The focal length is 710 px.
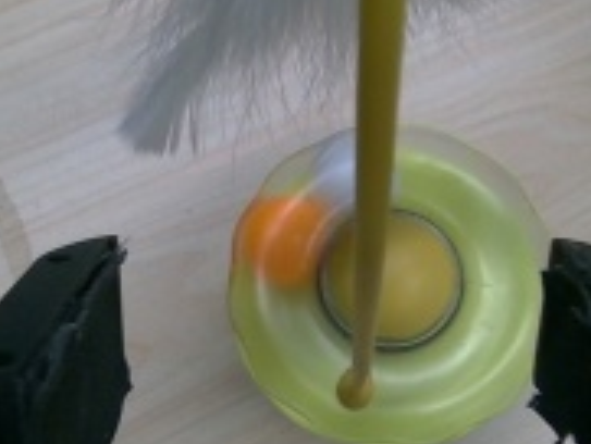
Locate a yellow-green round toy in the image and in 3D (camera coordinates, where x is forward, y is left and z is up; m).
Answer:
(429, 285), at (0.178, -0.033, -0.016)

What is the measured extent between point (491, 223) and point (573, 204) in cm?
7.6

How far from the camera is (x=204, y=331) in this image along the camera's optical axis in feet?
0.777

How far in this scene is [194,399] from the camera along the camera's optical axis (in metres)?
0.233

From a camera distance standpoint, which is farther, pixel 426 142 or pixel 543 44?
pixel 543 44

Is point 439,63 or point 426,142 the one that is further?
point 439,63

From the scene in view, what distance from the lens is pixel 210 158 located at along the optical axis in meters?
0.248

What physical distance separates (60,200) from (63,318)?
176mm

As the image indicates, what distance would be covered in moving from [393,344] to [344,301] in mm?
16

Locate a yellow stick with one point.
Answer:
(377,106)

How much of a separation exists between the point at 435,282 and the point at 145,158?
0.387ft

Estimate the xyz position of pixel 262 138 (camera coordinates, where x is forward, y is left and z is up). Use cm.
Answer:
(24.9, 1.2, 2.9)

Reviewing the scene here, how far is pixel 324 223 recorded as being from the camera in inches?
7.17

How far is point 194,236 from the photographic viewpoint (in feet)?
0.796

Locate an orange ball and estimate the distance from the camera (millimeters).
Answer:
(272, 233), 183 millimeters

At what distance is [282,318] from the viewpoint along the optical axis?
182 millimetres

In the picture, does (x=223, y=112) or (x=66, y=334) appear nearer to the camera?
(x=66, y=334)

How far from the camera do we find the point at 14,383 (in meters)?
0.066

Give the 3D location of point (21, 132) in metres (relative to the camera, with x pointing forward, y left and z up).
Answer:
(0.250, 0.098, 0.032)

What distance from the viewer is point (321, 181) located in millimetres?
184
